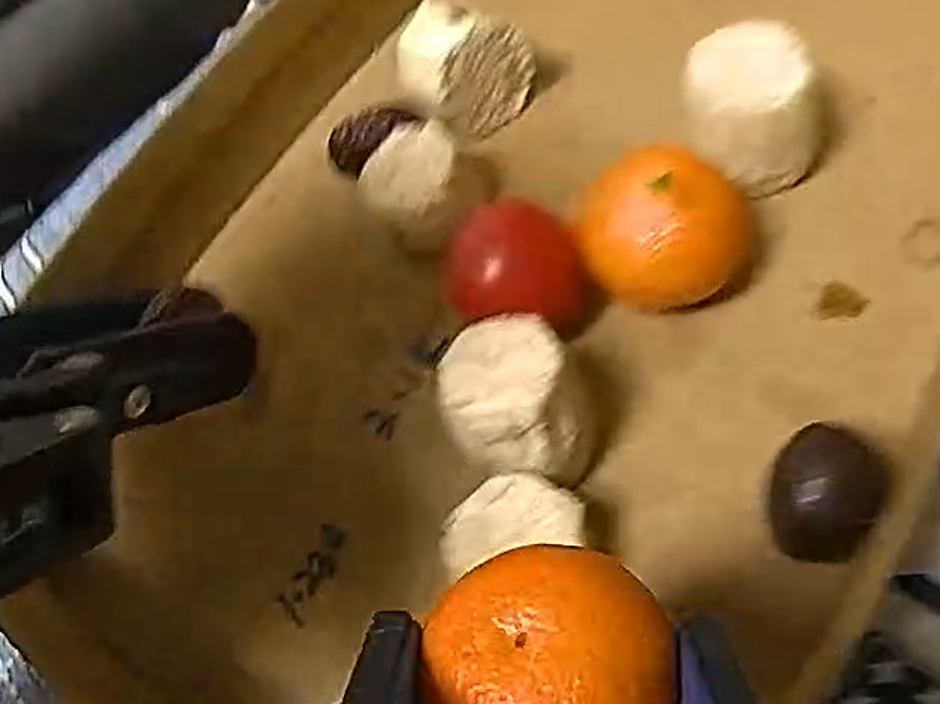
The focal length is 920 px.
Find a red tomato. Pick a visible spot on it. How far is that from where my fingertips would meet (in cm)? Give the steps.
Where the fingertips would meet: at (544, 652), depth ≈ 12.9 cm
Red tomato: at (514, 254), depth ≈ 18.9 cm
Forward = object depth - fingertip depth = 18.9 - 12.9 = 6.0 cm
Right of the fingertips ≈ -0.6 cm
Down from the fingertips ≈ -6.7 cm
Straight-line distance = sqrt(forward^2 + right^2 + down^2) = sqrt(6.0^2 + (-0.6)^2 + (-6.7)^2) = 9.0 cm
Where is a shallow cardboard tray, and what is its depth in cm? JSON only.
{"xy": [290, 511], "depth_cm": 20.3}
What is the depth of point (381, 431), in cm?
20.6
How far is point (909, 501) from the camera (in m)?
0.14
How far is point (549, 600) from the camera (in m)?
0.11
